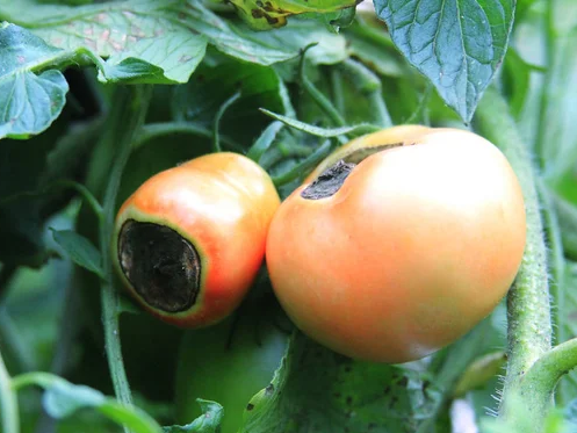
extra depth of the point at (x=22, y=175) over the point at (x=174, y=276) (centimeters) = 7.7
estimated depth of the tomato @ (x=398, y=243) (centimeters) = 30.5
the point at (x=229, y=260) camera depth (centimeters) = 33.1
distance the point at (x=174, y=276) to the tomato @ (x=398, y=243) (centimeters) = 7.3
